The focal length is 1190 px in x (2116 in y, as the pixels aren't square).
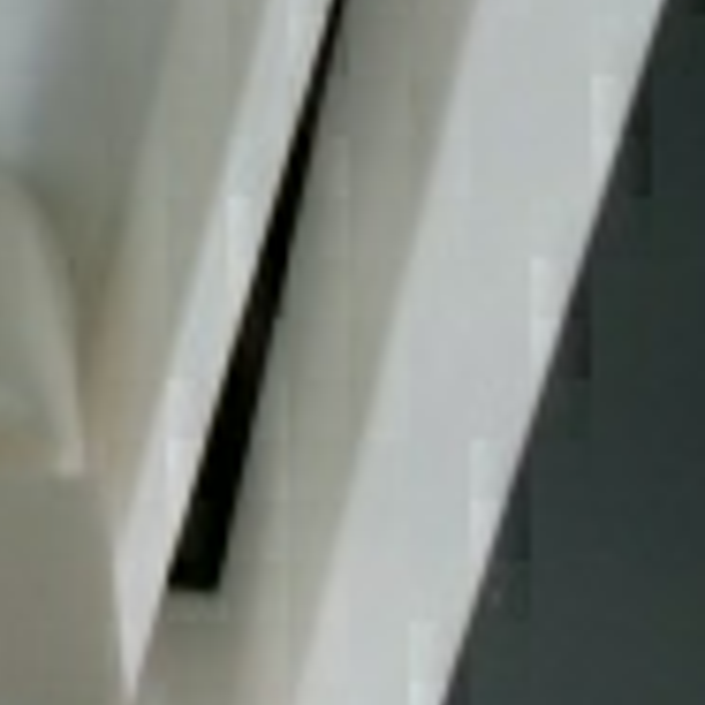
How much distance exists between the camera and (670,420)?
0.755ft

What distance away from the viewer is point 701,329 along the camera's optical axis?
0.22m

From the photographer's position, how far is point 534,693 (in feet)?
0.85

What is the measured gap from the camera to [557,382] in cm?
21.9

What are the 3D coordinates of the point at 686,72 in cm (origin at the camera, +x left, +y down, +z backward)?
(-5.1, -2.5, -19.4)

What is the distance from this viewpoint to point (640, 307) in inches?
8.46

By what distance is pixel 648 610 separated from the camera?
0.835ft

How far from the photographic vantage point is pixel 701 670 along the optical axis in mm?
268

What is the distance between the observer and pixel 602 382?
8.72 inches

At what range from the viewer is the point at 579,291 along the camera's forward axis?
0.688 feet
